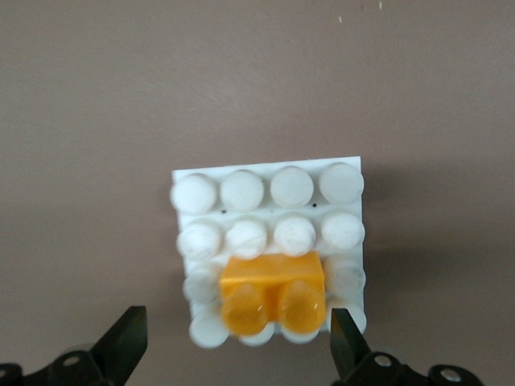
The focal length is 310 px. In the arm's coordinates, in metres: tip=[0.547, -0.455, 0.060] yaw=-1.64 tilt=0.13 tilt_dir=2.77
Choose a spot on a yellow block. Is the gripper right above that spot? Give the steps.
Yellow block: at (273, 293)
Spot straight below the gripper: (241, 306)
Gap right in the image: about 0.018 m
Gap up in the image: about -0.001 m
Image right, in the arm's axes = (cos(yaw), sin(yaw)) = (cos(-1.64), sin(-1.64)) = (-0.069, -0.998)
Image up, in the arm's axes = (-sin(yaw), cos(yaw)) = (0.998, -0.069)
Move = gap right * image right + gap up * image up = 0.018 * (-0.069, -0.998) + (-0.001) * (0.998, -0.069) = (-0.002, -0.018) m
Goal = tip + move = (0.547, -0.455) + (-0.002, -0.018) = (0.545, -0.473) m
Distance to move = sqrt((-0.002)^2 + (-0.018)^2) = 0.018 m
Lined up (within 0.02 m)? 0.018 < 0.02, so yes
